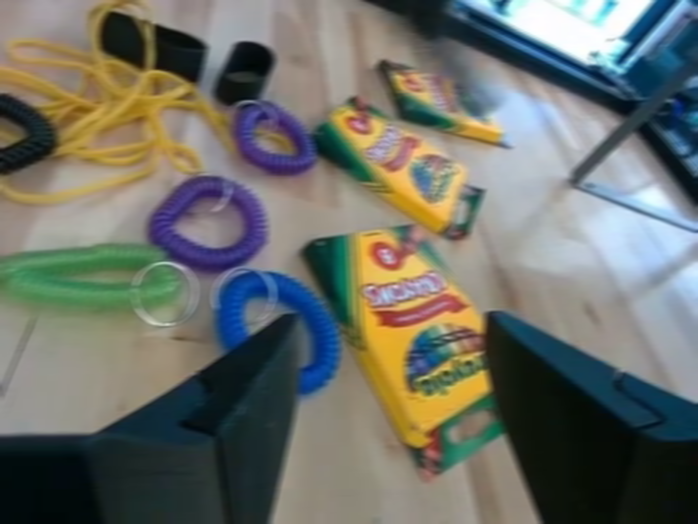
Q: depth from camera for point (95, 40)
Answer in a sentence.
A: The distance between the lens and point (95, 40) is 24.4 centimetres.
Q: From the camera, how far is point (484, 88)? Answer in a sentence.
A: The camera depth at point (484, 88) is 47.2 centimetres.
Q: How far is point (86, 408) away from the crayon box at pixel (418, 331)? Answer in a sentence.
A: As the crow flies, point (86, 408) to the crayon box at pixel (418, 331) is 13.1 centimetres.
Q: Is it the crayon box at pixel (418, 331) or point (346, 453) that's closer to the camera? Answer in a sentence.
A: Out of the crayon box at pixel (418, 331) and point (346, 453), closest to the camera is point (346, 453).
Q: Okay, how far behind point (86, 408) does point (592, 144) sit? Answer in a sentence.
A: Subtracting the depth of point (86, 408) from that of point (592, 144) gives 35.1 centimetres.
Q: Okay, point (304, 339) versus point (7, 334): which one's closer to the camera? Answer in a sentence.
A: Between point (304, 339) and point (7, 334), the lens is nearest to point (7, 334).
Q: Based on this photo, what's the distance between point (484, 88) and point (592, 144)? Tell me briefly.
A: Straight-line distance, point (484, 88) to point (592, 144): 13.7 centimetres.
